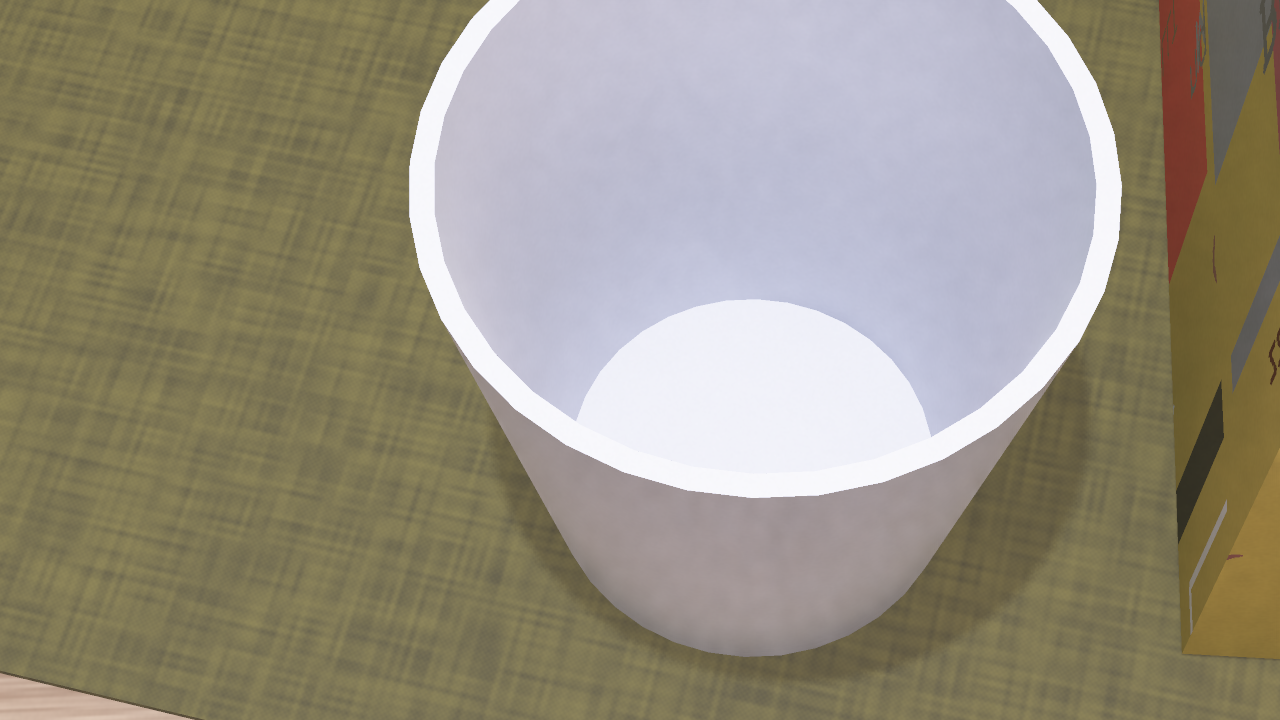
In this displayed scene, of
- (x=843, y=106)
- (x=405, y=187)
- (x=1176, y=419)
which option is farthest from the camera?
(x=405, y=187)

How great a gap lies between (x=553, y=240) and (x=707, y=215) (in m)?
0.029

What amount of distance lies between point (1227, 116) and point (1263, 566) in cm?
6.2

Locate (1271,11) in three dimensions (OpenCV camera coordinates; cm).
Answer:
(8.0, -4.4, 31.4)

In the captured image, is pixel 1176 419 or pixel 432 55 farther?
pixel 432 55

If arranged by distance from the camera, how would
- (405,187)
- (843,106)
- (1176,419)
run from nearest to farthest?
(843,106)
(1176,419)
(405,187)

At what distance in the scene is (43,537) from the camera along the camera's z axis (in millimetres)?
369

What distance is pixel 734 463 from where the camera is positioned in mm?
368

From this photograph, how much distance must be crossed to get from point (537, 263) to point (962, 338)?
0.061 meters

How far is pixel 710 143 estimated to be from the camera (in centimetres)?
35.1

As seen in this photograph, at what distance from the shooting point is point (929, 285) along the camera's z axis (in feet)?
1.168

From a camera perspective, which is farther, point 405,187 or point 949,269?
point 405,187

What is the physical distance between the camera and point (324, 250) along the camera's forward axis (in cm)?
39.1

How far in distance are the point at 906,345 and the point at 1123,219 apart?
47mm

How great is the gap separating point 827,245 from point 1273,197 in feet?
0.258

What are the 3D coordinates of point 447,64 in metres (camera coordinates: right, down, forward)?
(-0.024, -0.037, 0.306)

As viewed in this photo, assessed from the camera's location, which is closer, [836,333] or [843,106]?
[843,106]

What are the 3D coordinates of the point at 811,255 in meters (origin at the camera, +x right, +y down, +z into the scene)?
(0.026, -0.016, 0.370)

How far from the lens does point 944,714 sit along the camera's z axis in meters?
0.353

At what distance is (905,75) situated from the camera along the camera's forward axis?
33.2cm

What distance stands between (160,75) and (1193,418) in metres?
0.175

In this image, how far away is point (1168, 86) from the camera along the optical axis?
1.293 feet

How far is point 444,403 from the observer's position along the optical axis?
37.8cm
